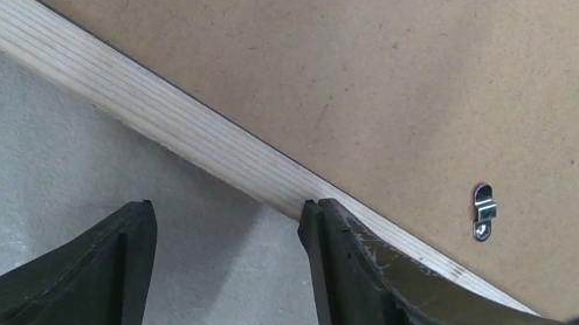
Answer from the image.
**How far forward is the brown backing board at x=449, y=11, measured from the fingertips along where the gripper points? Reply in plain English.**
The gripper's remaining advance to be level with the brown backing board at x=449, y=11 is 56mm.

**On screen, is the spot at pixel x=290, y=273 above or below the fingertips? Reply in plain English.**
In the shot, the spot at pixel x=290, y=273 is below the fingertips.

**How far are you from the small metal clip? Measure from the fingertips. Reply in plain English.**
Measured at the fingertips, my distance to the small metal clip is 94mm.

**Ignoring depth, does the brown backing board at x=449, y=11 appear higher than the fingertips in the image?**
Yes.

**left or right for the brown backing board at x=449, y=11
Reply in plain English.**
To reach the brown backing board at x=449, y=11, the hand has to go right.

